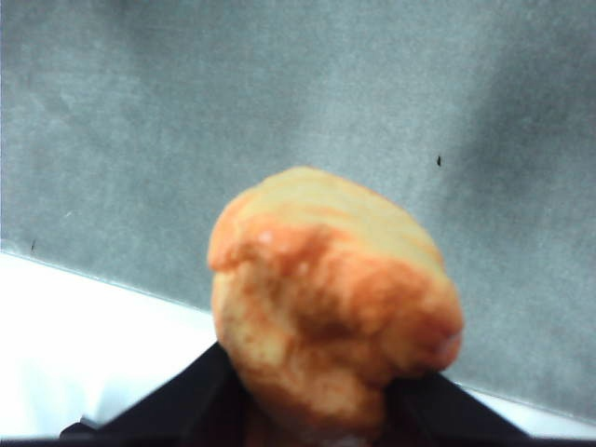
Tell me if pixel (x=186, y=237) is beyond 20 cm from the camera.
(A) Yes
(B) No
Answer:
(A) Yes
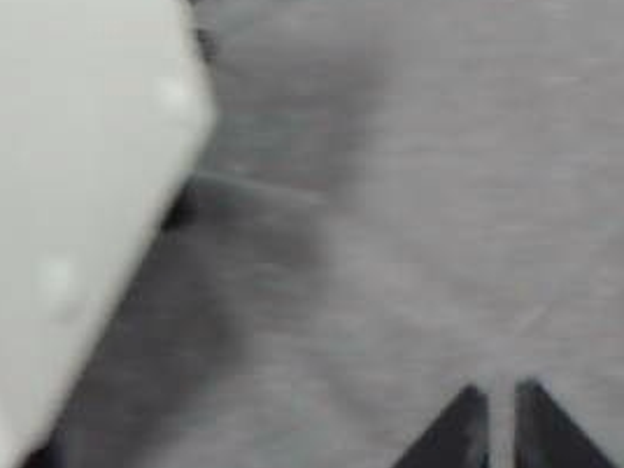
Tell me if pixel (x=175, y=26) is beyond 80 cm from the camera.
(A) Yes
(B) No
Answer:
(B) No
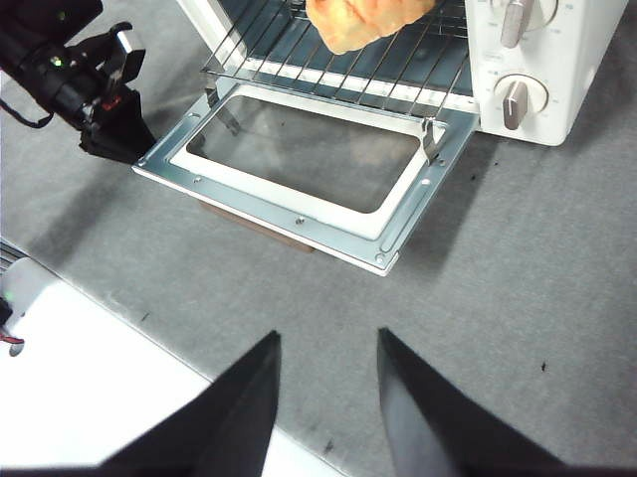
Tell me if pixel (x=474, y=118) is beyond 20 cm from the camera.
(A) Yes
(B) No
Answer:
(A) Yes
